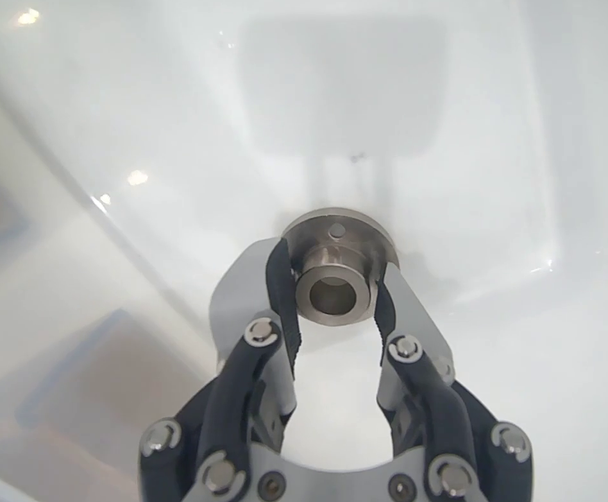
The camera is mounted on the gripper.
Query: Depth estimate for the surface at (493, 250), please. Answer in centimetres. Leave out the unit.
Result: 12
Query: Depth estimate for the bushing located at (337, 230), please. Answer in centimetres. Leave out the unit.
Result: 12
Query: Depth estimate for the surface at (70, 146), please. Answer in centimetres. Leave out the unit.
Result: 13
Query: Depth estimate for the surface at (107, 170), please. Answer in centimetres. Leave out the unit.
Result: 14
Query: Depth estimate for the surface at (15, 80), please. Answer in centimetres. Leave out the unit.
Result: 12
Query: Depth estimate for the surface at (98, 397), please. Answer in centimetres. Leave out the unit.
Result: 14
